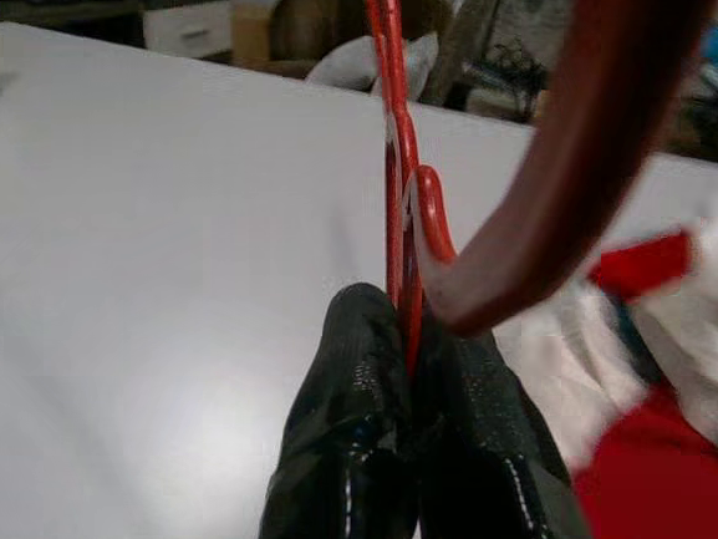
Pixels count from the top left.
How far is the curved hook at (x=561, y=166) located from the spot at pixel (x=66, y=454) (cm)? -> around 24 cm
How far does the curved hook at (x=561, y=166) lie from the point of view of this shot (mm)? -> around 46 mm
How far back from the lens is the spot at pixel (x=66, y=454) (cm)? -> around 22 cm
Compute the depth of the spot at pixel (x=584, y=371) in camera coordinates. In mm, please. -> around 270 mm
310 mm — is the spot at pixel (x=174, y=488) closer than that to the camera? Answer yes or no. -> yes
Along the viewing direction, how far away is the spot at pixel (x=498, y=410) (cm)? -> around 6 cm
